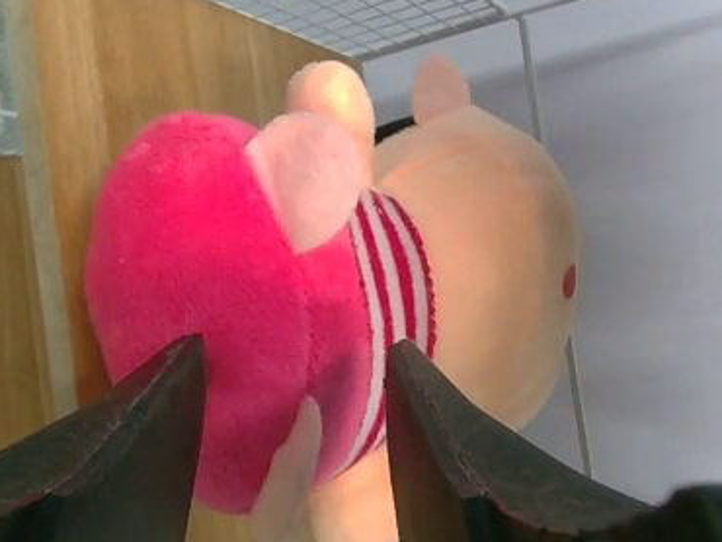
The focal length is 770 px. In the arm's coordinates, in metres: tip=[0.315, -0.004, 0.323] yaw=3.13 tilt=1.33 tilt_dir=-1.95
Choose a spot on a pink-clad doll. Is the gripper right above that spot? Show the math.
Pink-clad doll: at (301, 244)
Where the gripper would land: (228, 360)
Offset right in the image ~ 0.005 m
Offset up in the image ~ 0.023 m
Image right, in the arm's axes = (cos(yaw), sin(yaw)) = (cos(3.13), sin(3.13)) = (-1.000, 0.012)
Image up, in the arm's axes = (-sin(yaw), cos(yaw)) = (-0.012, -1.000)
Move = offset right * image right + offset up * image up = 0.005 * (-1.000, 0.012) + 0.023 * (-0.012, -1.000) = (-0.005, -0.023) m
Goal = tip + move = (0.315, -0.004) + (-0.005, -0.023) = (0.310, -0.027) m
Length of the move = sqrt((-0.005)**2 + (-0.023)**2) = 0.024 m
Lined up (within 0.02 m)? 0.024 >= 0.02, so no
